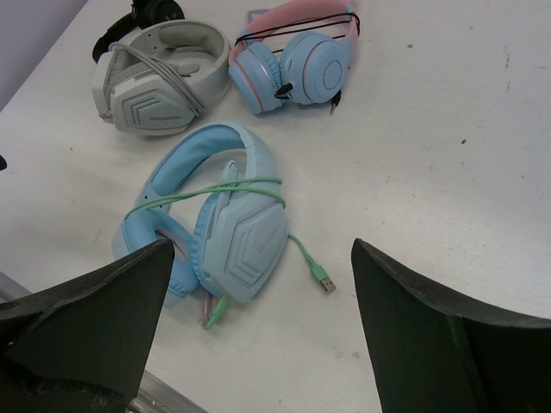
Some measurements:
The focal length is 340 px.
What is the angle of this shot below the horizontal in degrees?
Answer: 60°.
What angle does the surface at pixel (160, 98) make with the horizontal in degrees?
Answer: 69°.
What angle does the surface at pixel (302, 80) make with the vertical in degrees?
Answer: 32°.
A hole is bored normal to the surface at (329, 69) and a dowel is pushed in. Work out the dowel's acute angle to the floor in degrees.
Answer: 15°.
